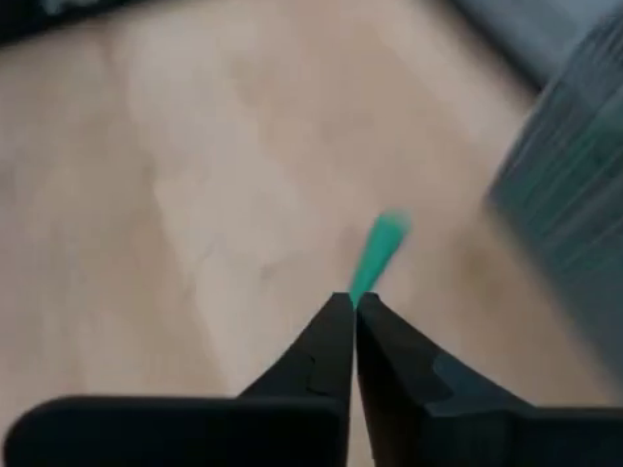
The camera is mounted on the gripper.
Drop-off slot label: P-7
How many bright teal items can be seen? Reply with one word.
One

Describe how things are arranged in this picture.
Black gripper fingers come in from the bottom edge and meet near the middle, with a slim teal piece just beyond their tips. A grey, mesh-like object is cut off by the right edge, and dark or grey items show in the top corners. The whole view is rather blurry.

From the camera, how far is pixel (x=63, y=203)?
0.323 meters.

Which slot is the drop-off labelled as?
Slot P-7

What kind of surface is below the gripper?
It is a light brown surface with a wood-like grain.

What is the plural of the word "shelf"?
Shelves

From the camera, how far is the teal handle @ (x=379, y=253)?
0.299 meters.

